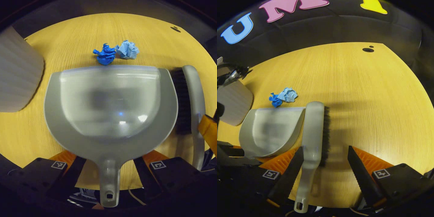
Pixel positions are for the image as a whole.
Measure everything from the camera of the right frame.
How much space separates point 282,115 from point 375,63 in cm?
36.8

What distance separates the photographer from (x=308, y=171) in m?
0.13

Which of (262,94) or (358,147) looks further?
(262,94)

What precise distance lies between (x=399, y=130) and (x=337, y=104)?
0.17 metres

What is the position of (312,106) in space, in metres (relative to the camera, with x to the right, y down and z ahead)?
(-0.025, -0.004, 0.190)

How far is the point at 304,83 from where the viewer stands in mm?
304

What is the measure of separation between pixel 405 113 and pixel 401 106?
0.085 ft

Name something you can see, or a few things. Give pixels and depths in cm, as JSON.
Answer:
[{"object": "broom", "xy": [313, 132], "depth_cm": 16.6}, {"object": "dustpan", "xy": [270, 129], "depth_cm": 23.3}]

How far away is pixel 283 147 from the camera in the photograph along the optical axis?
6.65 inches

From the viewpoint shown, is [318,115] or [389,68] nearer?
[318,115]

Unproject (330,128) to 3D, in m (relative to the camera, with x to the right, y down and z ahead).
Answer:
(0.011, 0.050, 0.209)

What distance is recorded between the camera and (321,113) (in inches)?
7.25

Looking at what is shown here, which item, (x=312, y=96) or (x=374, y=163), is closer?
(x=374, y=163)

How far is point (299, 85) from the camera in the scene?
30.5 centimetres

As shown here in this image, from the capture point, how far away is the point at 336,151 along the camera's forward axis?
0.18m

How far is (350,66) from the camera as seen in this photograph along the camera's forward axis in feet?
0.99

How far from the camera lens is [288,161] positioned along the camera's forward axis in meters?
0.10

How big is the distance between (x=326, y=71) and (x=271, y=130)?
270mm
